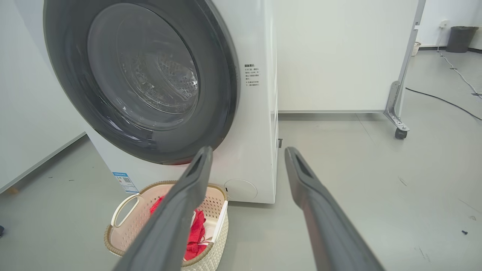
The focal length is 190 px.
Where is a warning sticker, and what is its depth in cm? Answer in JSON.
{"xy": [251, 70], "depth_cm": 38.1}
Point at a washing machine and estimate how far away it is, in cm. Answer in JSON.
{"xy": [164, 62], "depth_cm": 43.4}
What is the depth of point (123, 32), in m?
0.412
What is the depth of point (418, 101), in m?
1.141
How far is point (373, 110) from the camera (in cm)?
95.5
